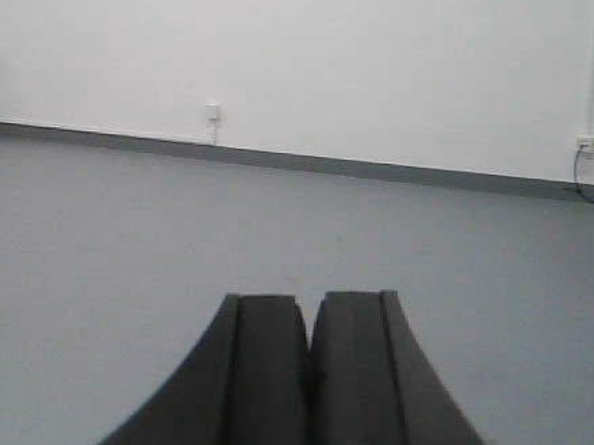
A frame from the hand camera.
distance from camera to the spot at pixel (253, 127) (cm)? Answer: The depth is 374.8 cm.
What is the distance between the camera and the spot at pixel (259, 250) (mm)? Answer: Somewhere near 2618 mm.
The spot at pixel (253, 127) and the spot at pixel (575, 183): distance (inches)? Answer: About 67.3 in apart.
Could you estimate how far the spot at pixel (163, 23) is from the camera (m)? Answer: 3.758 m, roughly.
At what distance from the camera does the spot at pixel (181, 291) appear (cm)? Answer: The depth is 227.5 cm.
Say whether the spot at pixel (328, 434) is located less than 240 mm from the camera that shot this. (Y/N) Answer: Y
